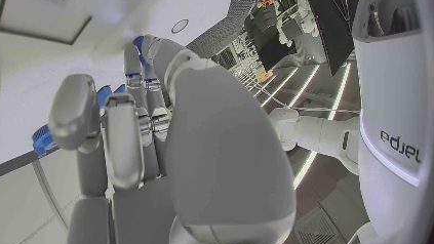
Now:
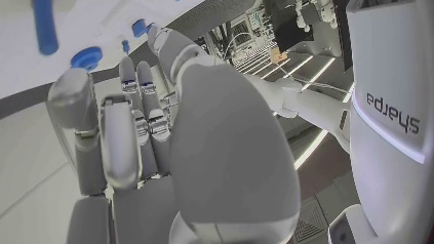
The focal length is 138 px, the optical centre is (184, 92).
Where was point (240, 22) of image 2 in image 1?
[224, 48]
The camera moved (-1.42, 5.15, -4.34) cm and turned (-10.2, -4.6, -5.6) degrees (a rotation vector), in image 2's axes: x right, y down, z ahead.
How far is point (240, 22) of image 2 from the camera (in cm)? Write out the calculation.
Same point in image 1: (224, 48)
Lens distortion: too large to triangulate
Depth ≈ 227.2 cm
